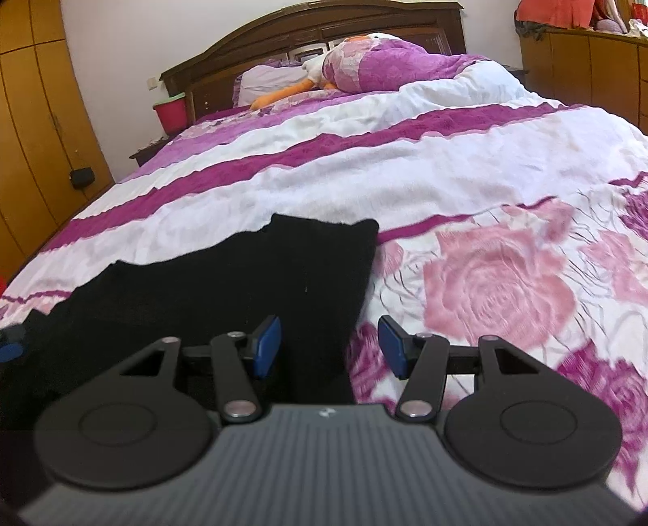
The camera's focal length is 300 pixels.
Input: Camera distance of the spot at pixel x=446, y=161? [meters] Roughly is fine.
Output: About 0.31 m.
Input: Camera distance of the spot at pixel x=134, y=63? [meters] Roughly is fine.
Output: About 1.64 m.
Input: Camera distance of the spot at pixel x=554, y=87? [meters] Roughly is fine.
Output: About 1.29 m.
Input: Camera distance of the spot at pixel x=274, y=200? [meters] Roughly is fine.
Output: About 0.34 m.
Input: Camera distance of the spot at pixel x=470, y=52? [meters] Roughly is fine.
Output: About 1.59 m.
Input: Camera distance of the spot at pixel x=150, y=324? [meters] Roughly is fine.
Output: About 0.22 m.
